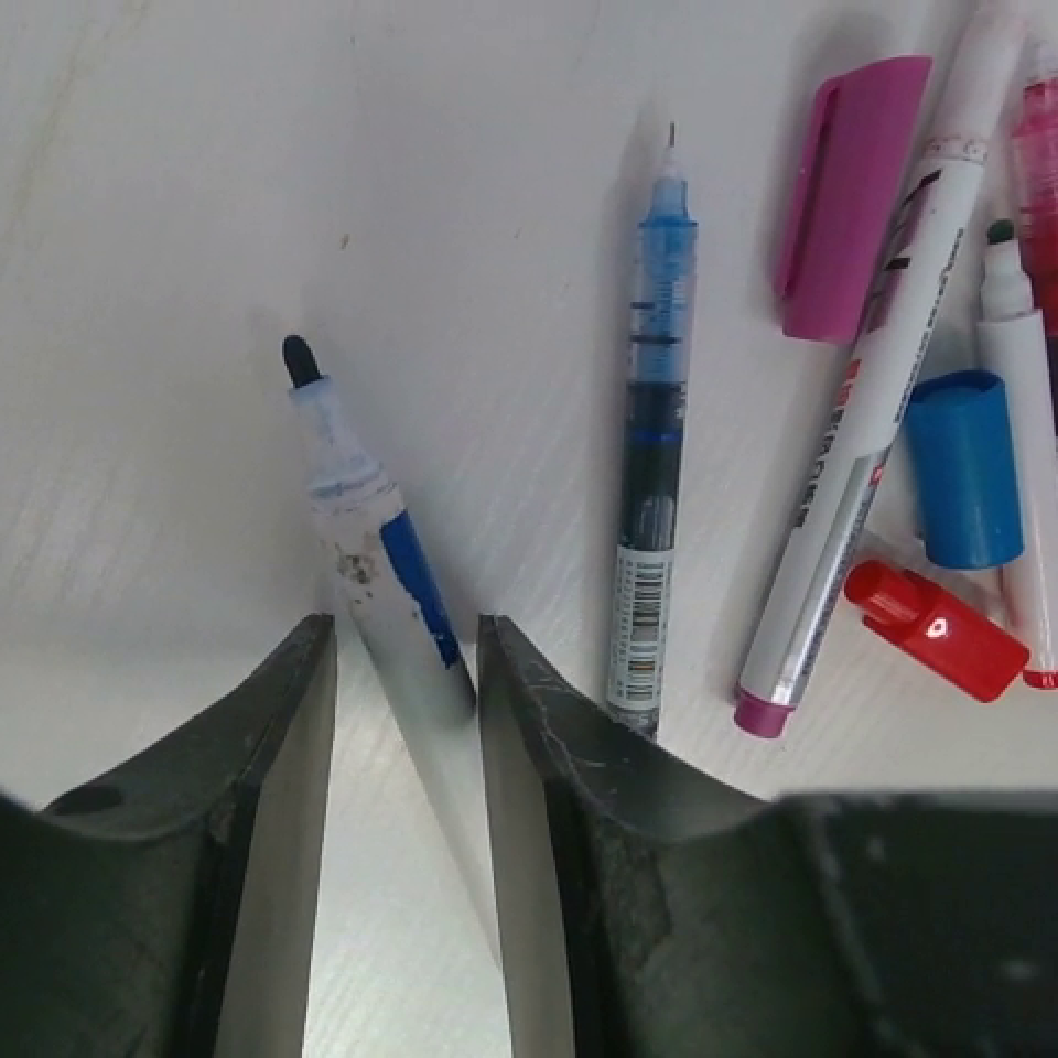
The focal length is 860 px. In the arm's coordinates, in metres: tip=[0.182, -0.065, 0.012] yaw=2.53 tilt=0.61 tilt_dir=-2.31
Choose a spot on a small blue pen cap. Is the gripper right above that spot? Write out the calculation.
Small blue pen cap: pixel (957, 419)
Going straight down, the gripper lands at: (399, 637)
Gap right in the image ≈ 0.090 m
Gap up in the image ≈ 0.037 m
Image right, in the arm's axes = (cos(yaw), sin(yaw)) = (cos(2.53), sin(2.53)) = (-0.819, 0.574)
Image up, in the arm's axes = (-sin(yaw), cos(yaw)) = (-0.574, -0.819)
Move = gap right · image right + gap up · image up = 0.090 · (-0.819, 0.574) + 0.037 · (-0.574, -0.819) = (-0.095, 0.021) m
Target = tip + move = (0.182, -0.065) + (-0.095, 0.021) = (0.087, -0.044) m
Length of the move = √((-0.095)² + 0.021²) = 0.097 m
Lined up (within 0.02 m)? 0.097 ≥ 0.02, so no
